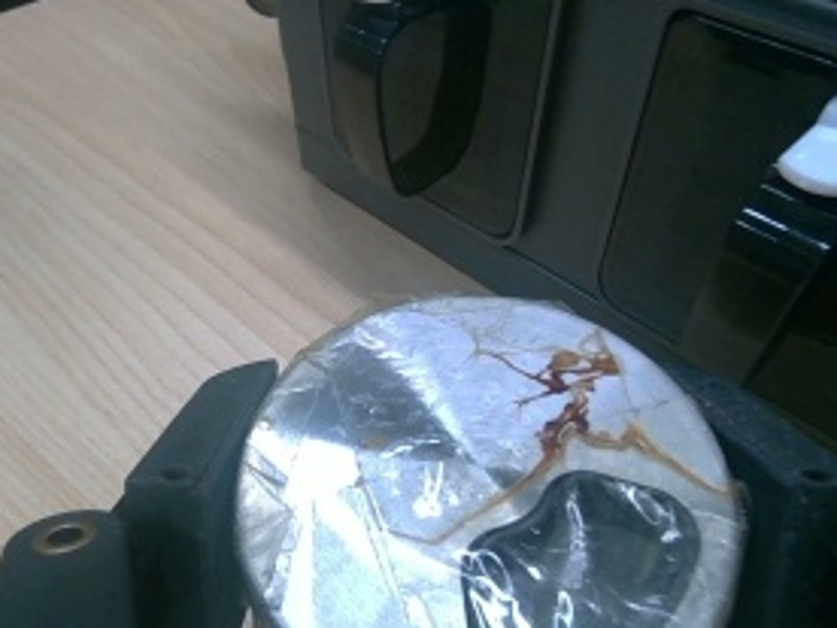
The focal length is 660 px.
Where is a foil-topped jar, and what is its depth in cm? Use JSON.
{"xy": [489, 505], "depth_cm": 6.0}
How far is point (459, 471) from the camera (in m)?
0.062
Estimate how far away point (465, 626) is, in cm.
5.4
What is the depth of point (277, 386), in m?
0.072
